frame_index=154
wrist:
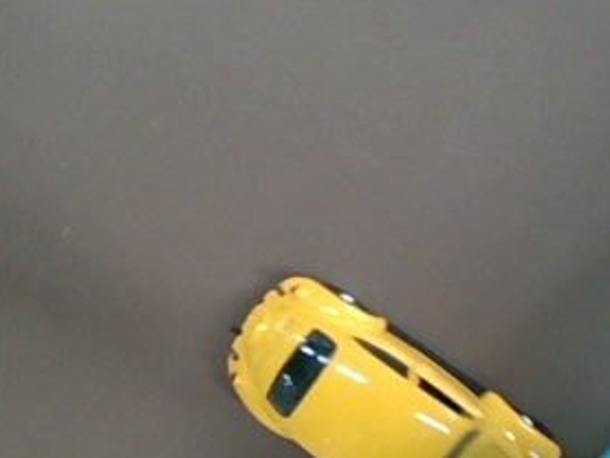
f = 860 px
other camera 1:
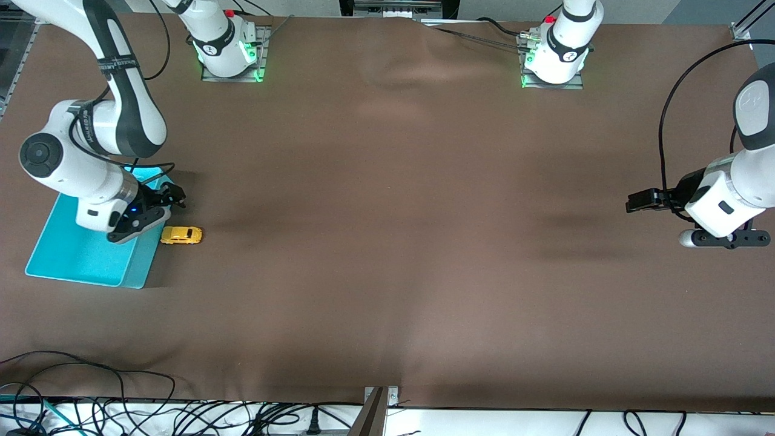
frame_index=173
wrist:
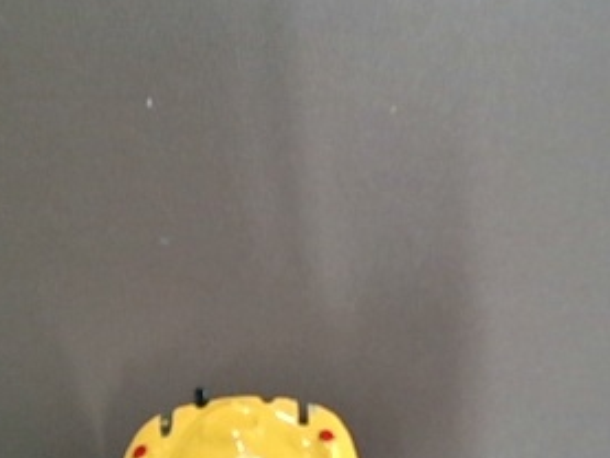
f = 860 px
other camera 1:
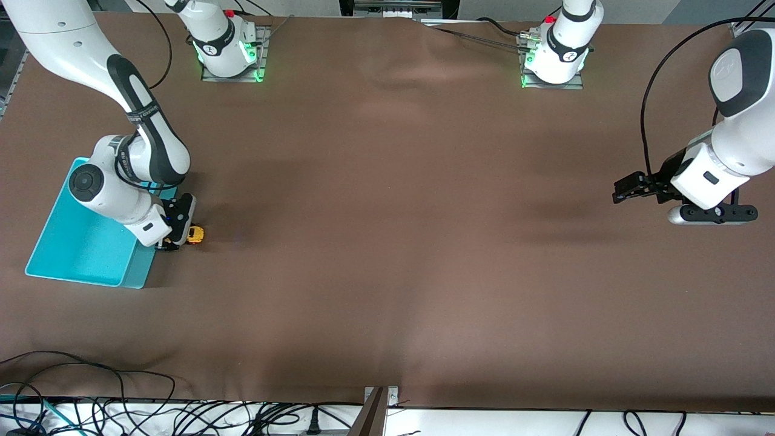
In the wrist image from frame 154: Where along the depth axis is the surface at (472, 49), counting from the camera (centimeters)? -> 26.0 centimetres
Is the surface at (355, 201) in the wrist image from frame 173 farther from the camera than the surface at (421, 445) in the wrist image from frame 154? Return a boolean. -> False
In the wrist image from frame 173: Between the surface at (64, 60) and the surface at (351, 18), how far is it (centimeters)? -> 5.3 centimetres
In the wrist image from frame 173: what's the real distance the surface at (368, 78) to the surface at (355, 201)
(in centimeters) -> 2.3 centimetres
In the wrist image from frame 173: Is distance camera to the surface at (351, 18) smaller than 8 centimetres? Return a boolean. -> False
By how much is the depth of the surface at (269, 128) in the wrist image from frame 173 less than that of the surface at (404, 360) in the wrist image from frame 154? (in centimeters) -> 9.2 centimetres
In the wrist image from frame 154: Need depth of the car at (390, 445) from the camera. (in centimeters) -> 24.1 centimetres
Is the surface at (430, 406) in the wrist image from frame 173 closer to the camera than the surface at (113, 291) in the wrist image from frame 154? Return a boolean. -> True
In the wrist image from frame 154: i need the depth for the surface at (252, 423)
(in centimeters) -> 27.3 centimetres
